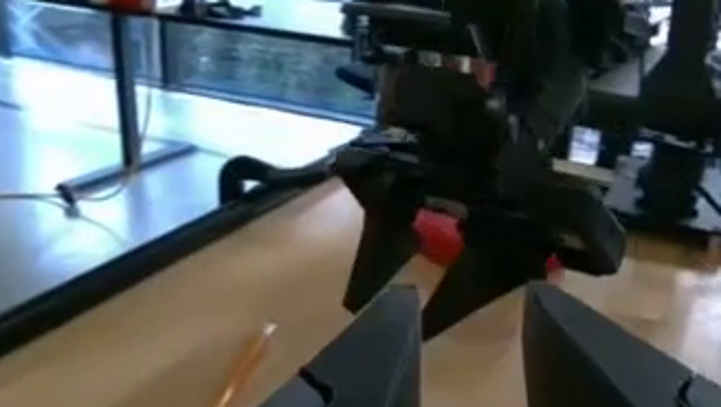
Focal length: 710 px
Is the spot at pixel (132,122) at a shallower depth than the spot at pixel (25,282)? Nope
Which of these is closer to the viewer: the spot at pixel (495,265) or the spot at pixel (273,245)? The spot at pixel (495,265)
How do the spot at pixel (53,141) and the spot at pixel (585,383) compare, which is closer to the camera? The spot at pixel (585,383)
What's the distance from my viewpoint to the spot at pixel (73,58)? Approx. 4.9 meters
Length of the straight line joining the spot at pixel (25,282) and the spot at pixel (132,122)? Approx. 1.2 meters
